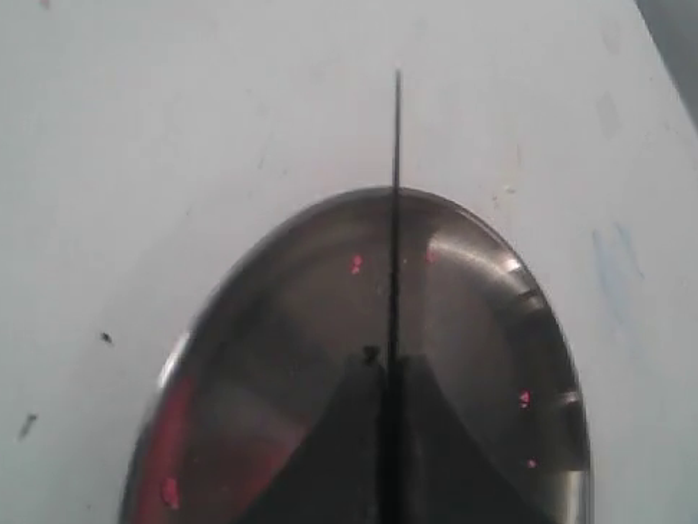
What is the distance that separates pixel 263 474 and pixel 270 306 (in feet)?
0.199

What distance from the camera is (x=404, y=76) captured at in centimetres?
34.2

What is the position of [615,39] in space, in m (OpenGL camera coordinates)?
(0.197, 0.165, -0.510)

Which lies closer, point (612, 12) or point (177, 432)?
point (177, 432)

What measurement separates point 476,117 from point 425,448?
0.317 metres

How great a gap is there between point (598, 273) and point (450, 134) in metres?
0.162

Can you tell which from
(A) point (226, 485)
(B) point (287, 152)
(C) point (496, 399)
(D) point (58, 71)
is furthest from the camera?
(C) point (496, 399)

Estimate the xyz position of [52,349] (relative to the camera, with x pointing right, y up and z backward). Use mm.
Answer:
(-88, -26, -219)

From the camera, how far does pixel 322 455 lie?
0.086m

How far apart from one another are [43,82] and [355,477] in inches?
7.43

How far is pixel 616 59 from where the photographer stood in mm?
508

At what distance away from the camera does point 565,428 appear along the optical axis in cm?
39.0

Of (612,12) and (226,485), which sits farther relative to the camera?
(612,12)

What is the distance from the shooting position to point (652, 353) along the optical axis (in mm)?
496

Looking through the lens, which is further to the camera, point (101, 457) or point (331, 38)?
point (331, 38)

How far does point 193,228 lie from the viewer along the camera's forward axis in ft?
0.837

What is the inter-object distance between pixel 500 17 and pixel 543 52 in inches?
1.82

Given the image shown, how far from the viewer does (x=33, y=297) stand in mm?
216

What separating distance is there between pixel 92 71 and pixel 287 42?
88 millimetres

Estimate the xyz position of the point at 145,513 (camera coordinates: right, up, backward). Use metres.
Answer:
(-0.063, -0.077, -0.229)

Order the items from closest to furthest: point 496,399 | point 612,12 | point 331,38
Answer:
point 331,38
point 496,399
point 612,12

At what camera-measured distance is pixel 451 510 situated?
7.4 cm

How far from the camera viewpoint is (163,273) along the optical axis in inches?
9.66
